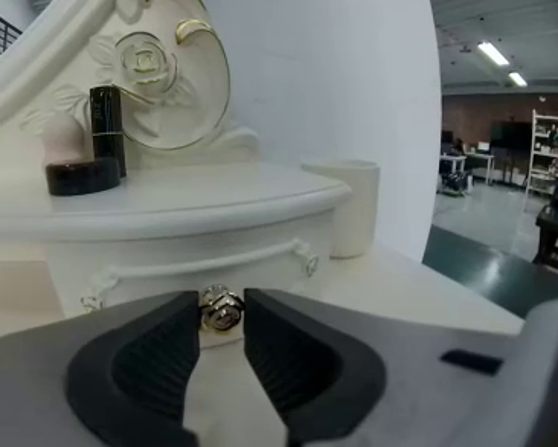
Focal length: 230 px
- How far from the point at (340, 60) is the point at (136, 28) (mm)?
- 301 millimeters
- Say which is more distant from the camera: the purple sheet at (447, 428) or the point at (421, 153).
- I can't spot any purple sheet.
